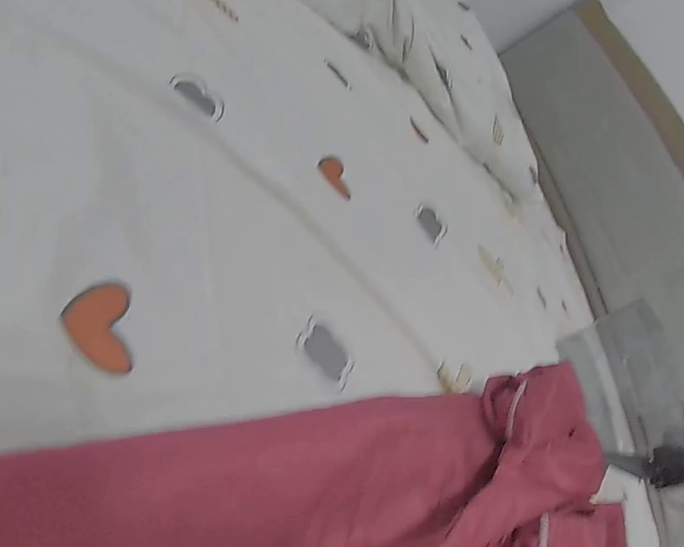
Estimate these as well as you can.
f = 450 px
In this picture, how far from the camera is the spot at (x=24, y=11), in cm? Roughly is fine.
22

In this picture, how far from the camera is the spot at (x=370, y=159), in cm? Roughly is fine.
45

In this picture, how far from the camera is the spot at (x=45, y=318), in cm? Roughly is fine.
16

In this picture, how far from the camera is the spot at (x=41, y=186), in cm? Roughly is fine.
19

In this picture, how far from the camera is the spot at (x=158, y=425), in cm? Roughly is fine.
18

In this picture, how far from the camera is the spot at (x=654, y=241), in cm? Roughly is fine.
97

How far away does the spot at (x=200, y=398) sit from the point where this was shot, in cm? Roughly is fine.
20

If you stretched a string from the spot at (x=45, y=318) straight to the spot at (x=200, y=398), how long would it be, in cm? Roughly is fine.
8

